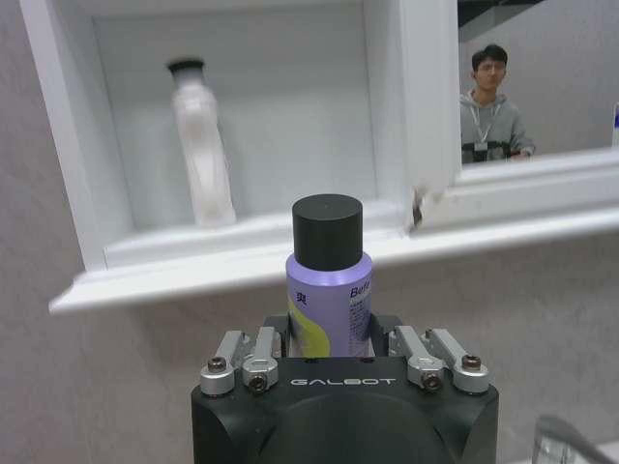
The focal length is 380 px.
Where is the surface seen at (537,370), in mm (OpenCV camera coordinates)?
(318, 187, 527)

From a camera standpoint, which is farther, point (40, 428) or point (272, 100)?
point (40, 428)

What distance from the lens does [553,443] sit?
0.435m

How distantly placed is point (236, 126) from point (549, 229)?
12.96 inches

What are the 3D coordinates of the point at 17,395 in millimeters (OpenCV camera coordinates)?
(-338, 184, 437)

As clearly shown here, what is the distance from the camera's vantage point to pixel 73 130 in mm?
299

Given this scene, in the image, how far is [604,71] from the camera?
42.6 centimetres

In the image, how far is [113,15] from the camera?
362 mm

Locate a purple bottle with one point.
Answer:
[329,301]

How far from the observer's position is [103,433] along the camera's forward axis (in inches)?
18.15

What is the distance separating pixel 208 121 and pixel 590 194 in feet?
1.199

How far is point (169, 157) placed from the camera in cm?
40.1

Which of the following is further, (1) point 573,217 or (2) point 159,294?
(1) point 573,217

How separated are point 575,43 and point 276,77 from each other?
13.32 inches

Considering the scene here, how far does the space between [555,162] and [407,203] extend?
15.0cm

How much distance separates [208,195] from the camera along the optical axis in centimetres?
34.9

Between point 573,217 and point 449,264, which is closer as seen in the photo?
point 573,217

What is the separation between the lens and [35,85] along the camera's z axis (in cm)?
37.7

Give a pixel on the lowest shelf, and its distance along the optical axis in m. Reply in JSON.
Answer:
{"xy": [185, 243], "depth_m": 0.338}
